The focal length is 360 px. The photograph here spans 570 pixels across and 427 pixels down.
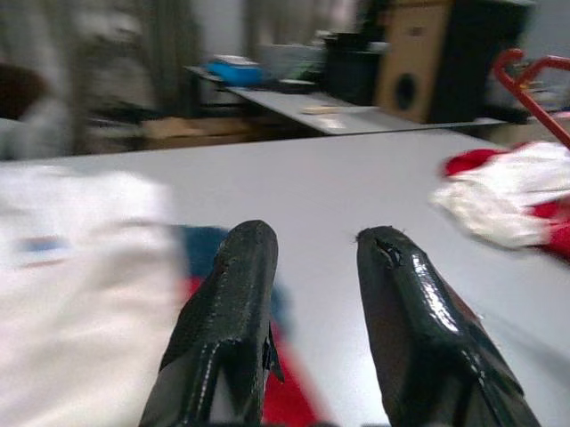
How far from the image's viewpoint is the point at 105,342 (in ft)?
0.67

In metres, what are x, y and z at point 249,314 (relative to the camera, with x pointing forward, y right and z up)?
(0.063, -0.006, -0.018)

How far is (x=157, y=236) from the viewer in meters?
0.28

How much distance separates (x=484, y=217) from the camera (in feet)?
1.67

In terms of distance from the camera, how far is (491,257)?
44.3cm

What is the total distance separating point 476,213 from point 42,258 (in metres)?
0.53

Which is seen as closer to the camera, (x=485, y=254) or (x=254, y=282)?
(x=254, y=282)

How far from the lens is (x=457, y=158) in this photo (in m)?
0.74

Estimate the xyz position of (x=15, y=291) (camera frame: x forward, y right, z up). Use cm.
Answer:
(20.9, -15.6, -4.5)

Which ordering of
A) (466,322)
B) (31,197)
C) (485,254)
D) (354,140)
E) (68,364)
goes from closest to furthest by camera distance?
(466,322)
(68,364)
(31,197)
(485,254)
(354,140)

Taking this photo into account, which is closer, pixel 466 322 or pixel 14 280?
pixel 466 322

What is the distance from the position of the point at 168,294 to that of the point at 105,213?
0.10 metres

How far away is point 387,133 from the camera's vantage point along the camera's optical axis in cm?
101.3

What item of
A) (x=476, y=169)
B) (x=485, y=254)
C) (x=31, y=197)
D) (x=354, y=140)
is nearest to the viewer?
(x=31, y=197)

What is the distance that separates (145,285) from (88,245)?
5.2 centimetres

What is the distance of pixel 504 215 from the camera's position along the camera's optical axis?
503mm

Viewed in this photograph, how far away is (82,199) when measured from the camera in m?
0.30

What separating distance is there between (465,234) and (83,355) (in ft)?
1.55

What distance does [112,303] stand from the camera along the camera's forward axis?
224mm

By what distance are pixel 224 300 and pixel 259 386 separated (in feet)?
0.06

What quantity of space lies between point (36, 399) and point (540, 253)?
0.53 metres

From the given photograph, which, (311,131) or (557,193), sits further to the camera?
(311,131)

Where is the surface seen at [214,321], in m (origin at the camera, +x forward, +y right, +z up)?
(0.061, -0.012, -0.018)
